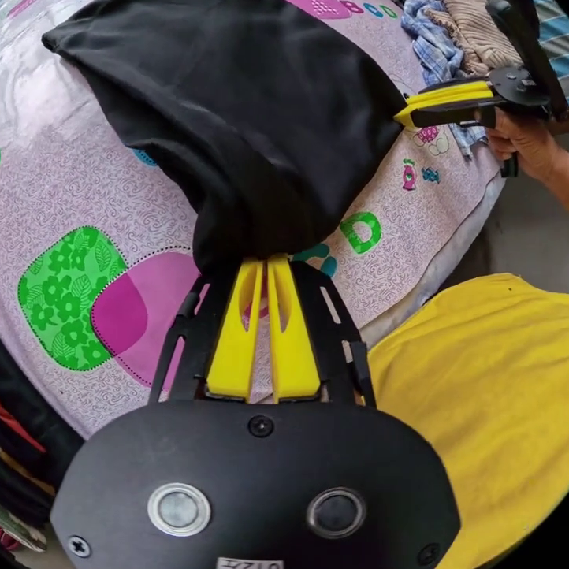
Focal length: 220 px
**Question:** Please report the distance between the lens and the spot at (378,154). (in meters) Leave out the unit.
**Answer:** 0.221

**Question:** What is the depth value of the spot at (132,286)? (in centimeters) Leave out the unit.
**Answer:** 18.2

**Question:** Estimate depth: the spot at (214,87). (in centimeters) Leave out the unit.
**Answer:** 15.8

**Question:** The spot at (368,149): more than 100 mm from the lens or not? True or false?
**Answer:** True.

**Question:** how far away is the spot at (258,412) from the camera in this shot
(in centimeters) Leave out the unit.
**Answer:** 5.4

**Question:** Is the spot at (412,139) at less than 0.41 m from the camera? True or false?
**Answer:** True.

